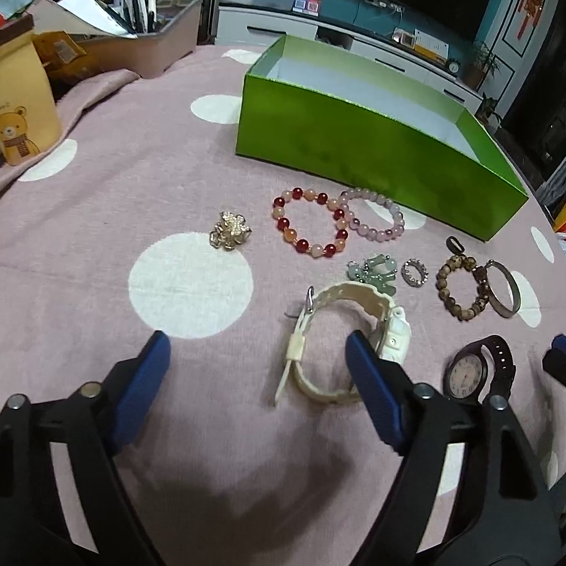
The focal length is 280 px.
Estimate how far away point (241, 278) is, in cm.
16.6
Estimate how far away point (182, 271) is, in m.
0.163
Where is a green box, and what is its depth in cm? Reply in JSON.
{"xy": [337, 115], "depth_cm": 17.9}
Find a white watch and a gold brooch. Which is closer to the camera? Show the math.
White watch: at (388, 338), depth ≈ 11.5 cm
Gold brooch: at (229, 232), depth ≈ 16.9 cm
Compare the depths: 11.5 < 16.9
Closer: white watch
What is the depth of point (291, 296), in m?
0.165
